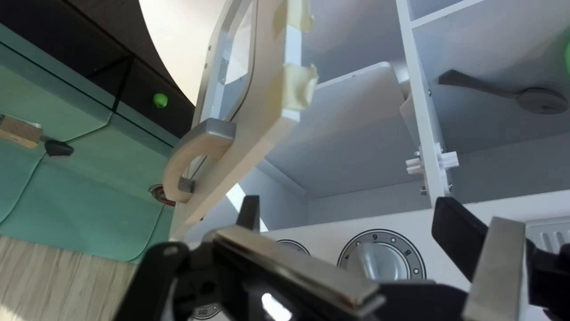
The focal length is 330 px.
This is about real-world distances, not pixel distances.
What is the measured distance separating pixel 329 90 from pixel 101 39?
1499 millimetres

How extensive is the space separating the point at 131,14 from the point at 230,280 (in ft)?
5.017

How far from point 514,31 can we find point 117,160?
66.81 inches

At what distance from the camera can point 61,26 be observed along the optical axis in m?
1.410

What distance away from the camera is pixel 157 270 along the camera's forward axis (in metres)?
0.101

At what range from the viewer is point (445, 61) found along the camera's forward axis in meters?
0.332

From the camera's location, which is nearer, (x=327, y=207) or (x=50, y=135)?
(x=327, y=207)

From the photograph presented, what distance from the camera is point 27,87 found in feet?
3.833

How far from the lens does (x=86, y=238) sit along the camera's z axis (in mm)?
1818

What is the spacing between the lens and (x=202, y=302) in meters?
0.116

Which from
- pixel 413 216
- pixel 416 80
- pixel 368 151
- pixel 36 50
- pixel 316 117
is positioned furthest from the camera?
pixel 36 50

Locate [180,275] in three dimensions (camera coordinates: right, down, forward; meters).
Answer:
(-0.034, 0.036, 0.104)

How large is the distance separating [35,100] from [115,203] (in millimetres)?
838

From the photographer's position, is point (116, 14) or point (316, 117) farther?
point (116, 14)

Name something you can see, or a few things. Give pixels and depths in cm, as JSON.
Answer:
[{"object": "curved handle", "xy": [196, 153], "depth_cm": 21.7}, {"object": "open white door", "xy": [250, 147], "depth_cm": 16.7}, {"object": "grey spoon", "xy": [541, 100], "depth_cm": 36.2}, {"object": "silver round knob", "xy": [385, 261], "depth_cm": 21.1}]

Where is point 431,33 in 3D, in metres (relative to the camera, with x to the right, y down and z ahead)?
(0.134, -0.119, 0.302)

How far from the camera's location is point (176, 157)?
22.6cm

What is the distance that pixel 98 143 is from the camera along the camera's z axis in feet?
4.907
